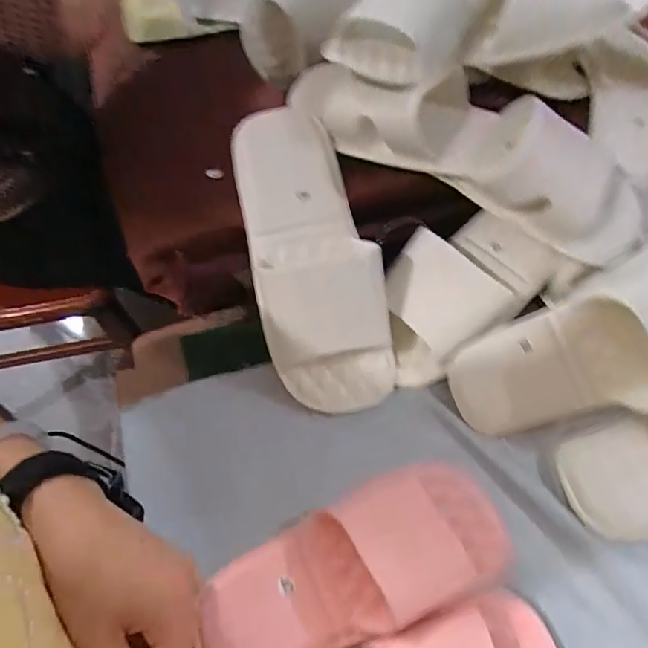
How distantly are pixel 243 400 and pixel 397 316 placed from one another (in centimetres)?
16.6

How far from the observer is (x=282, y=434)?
0.473m

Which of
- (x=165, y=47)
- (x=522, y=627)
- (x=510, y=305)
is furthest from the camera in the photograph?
(x=165, y=47)

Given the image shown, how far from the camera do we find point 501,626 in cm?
32.5

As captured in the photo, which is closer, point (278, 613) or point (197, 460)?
point (278, 613)

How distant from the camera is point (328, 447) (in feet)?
1.574

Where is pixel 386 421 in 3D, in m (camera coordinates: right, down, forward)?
(0.061, 0.096, 0.464)

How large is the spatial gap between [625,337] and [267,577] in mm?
331

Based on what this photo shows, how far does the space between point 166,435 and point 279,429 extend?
0.353ft

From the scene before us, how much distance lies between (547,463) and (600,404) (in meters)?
0.065

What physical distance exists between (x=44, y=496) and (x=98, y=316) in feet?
2.209

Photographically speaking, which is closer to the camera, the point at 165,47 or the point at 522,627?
the point at 522,627

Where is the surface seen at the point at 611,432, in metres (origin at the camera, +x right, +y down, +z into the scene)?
(0.235, 0.089, 0.387)

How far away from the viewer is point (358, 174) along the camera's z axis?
0.439m

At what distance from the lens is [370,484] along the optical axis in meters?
0.364

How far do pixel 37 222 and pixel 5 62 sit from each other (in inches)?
10.42

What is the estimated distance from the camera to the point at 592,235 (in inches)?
16.46

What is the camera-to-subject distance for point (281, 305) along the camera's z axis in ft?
1.280

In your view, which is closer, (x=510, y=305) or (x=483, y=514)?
(x=483, y=514)

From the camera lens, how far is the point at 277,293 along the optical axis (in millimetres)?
388

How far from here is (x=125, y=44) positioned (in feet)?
1.886

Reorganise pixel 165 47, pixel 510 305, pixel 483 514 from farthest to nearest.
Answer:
pixel 165 47, pixel 510 305, pixel 483 514

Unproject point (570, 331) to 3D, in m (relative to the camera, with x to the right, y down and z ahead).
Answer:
(0.202, 0.006, 0.388)
